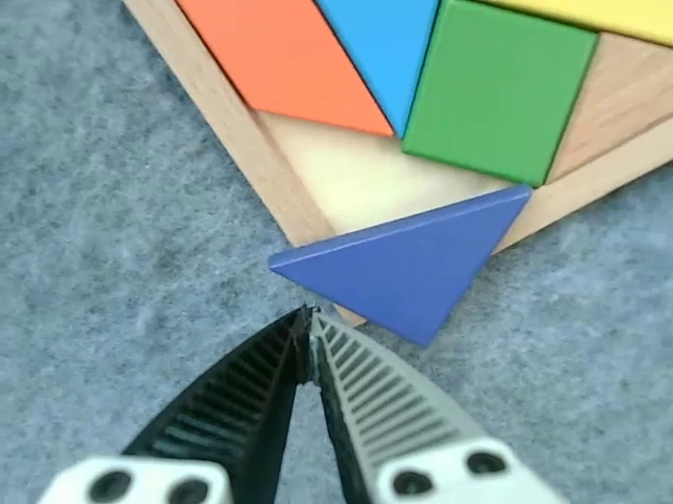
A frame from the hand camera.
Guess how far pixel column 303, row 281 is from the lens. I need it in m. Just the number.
0.122
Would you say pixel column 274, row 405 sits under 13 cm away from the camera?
yes
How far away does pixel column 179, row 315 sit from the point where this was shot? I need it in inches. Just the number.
5.7
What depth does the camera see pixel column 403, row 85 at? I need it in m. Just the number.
0.110
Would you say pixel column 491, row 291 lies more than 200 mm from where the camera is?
no
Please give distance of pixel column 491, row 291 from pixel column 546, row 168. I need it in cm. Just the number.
3.8
